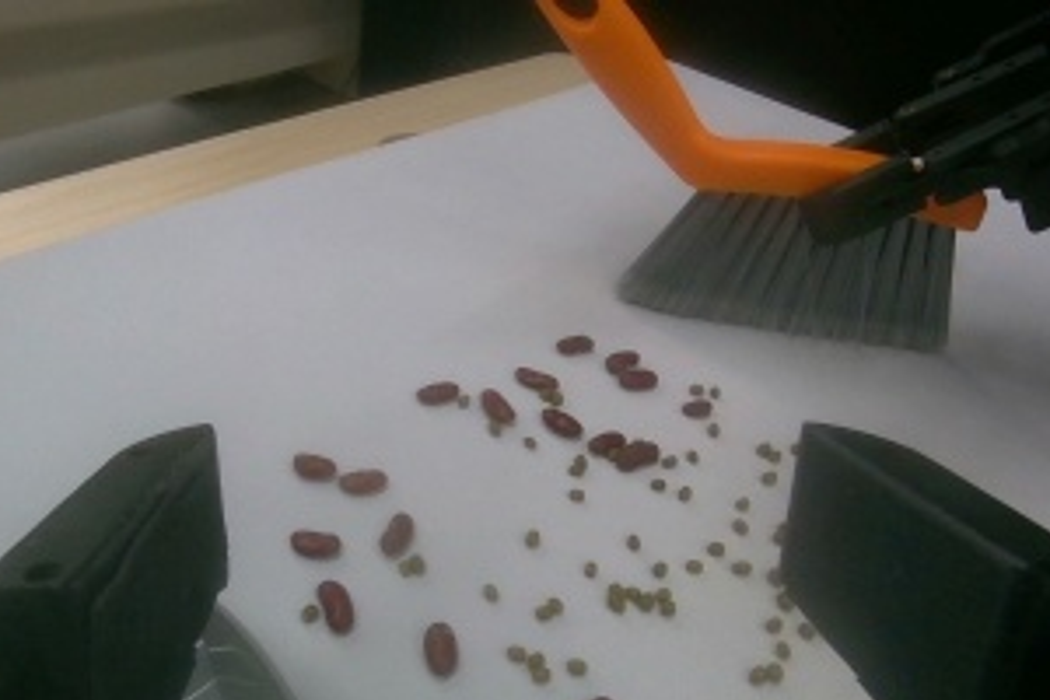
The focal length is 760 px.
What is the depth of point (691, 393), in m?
0.299
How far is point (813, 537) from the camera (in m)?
0.089
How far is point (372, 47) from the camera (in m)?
1.464
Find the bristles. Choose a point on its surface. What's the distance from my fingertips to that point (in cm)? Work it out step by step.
Where the fingertips would meet: pixel (500, 463), depth ≈ 11.2 cm
Bristles: pixel (799, 271), depth ≈ 35.6 cm
Forward = object depth - fingertip depth = 35.6 - 11.2 = 24.4 cm
Right of the fingertips ≈ 16.5 cm
Down from the fingertips ≈ -7.6 cm
Total distance = sqrt(forward^2 + right^2 + down^2) = sqrt(24.4^2 + 16.5^2 + (-7.6)^2) = 30.4 cm
